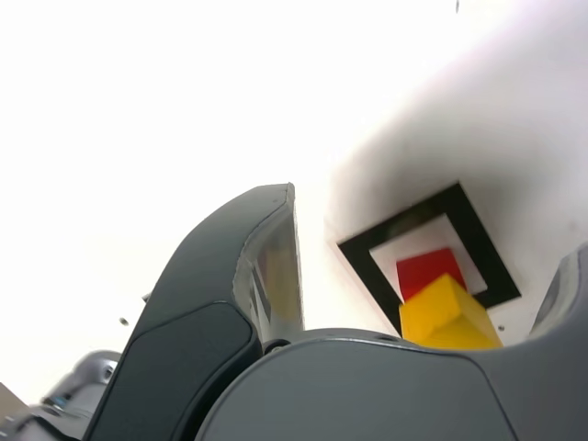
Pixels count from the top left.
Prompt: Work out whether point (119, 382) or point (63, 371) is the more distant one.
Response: Point (63, 371).

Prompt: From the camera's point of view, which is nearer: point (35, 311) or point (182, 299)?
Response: Point (182, 299).

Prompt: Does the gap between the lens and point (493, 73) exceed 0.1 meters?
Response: Yes.

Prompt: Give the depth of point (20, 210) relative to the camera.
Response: Approximately 0.322 meters.

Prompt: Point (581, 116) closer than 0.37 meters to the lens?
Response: Yes.

